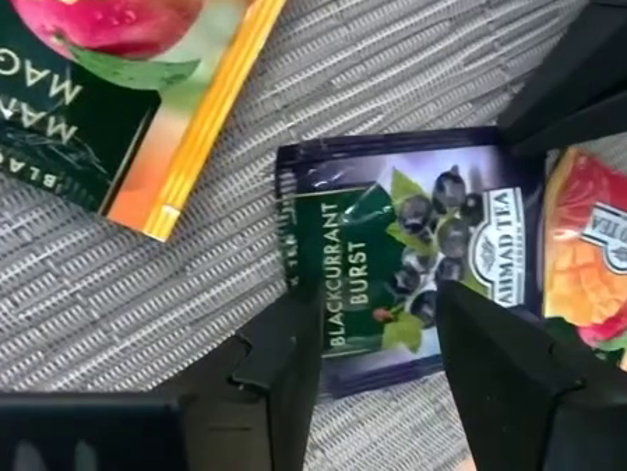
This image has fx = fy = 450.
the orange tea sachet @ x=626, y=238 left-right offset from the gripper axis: right: 7.7 cm
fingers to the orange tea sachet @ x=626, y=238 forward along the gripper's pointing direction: 3.4 cm
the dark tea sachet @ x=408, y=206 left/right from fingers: right: 0.5 cm
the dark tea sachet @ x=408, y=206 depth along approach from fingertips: 1.0 cm
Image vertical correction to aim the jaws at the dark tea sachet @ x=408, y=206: up
